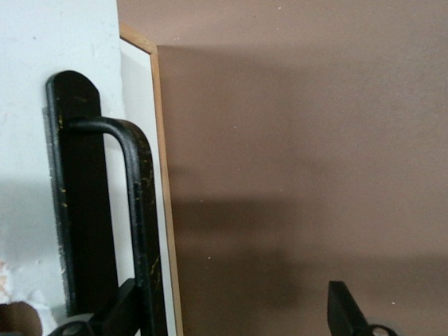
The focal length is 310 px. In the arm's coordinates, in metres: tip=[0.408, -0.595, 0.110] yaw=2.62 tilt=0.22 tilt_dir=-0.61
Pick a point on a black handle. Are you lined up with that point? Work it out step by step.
Black handle: at (142, 218)
Where the gripper would land: (274, 240)
Offset right in the picture ≈ -0.030 m
Offset up in the picture ≈ 0.050 m
Picture right, in the arm's axes = (cos(yaw), sin(yaw)) = (cos(2.62), sin(2.62)) = (-0.867, 0.498)
Picture up, in the arm's axes = (-sin(yaw), cos(yaw)) = (-0.498, -0.867)
Move = offset right * picture right + offset up * picture up = -0.030 * (-0.867, 0.498) + 0.050 * (-0.498, -0.867) = (0.001, -0.058) m
Target = tip + move = (0.408, -0.595) + (0.001, -0.058) = (0.409, -0.653) m
Length of the move = sqrt(0.001^2 + (-0.058)^2) = 0.058 m
Lined up (within 0.02 m)? 0.058 >= 0.02, so no
